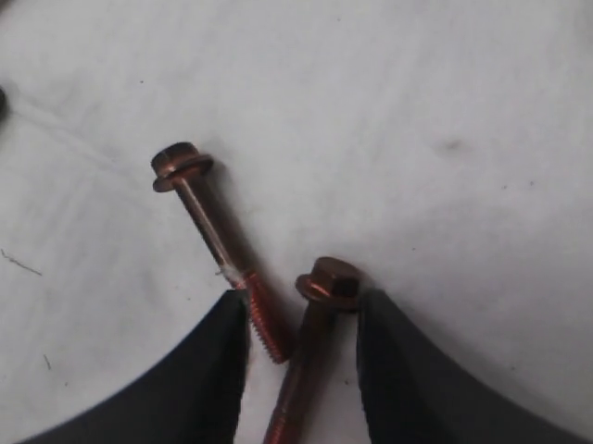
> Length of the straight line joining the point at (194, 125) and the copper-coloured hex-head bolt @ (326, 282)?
Approximately 0.073 m.
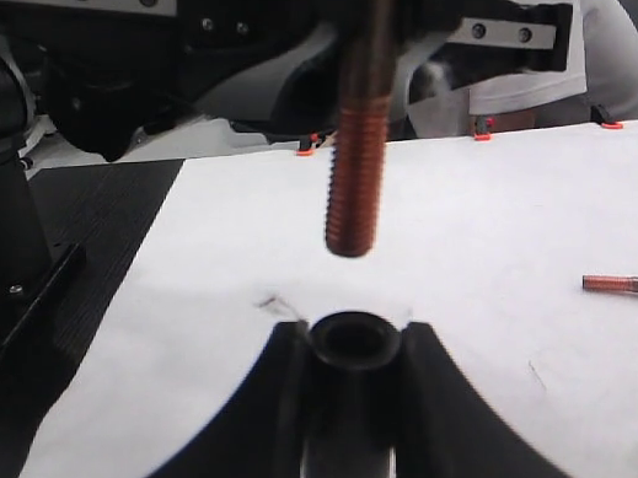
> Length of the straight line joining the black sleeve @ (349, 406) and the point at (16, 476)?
Approximately 0.239 m.
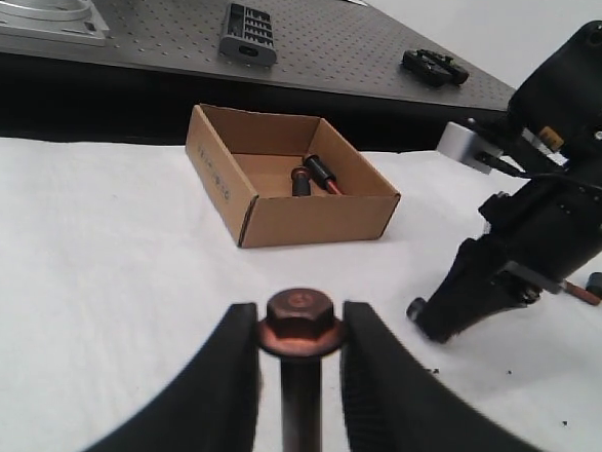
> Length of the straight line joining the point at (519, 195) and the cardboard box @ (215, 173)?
Approximately 0.238 m.
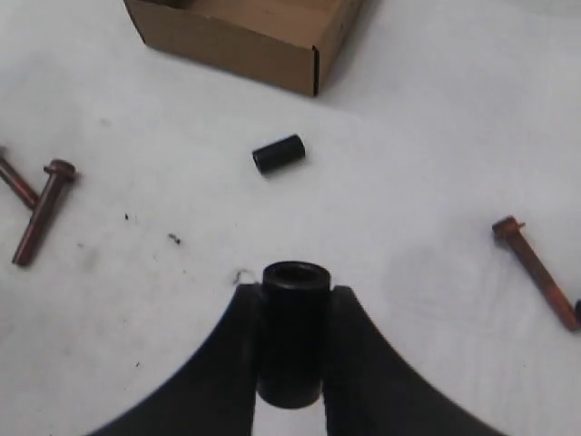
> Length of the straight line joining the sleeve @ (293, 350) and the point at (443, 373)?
Approximately 0.179 m.
